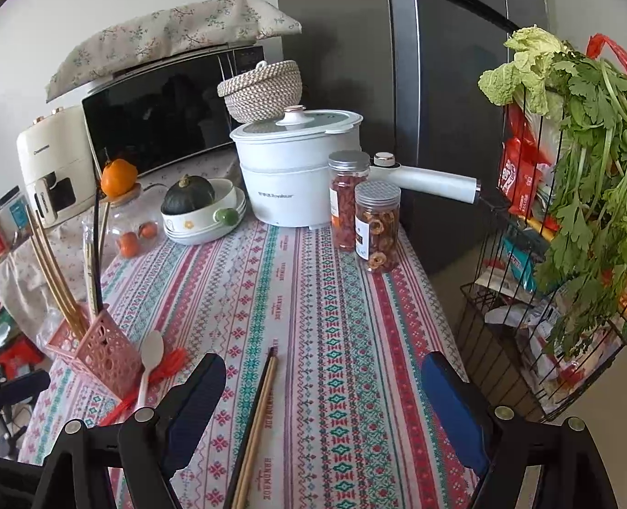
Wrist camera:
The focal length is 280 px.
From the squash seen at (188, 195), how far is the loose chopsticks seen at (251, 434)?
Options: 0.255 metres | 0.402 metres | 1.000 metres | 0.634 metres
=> 0.402 metres
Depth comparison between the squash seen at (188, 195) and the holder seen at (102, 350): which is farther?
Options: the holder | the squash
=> the squash
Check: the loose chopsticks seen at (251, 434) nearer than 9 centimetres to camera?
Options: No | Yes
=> No
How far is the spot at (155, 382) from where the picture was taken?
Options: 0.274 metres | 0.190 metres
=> 0.274 metres
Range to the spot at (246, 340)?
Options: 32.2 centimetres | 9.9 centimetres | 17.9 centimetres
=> 32.2 centimetres
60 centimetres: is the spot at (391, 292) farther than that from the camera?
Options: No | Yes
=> No
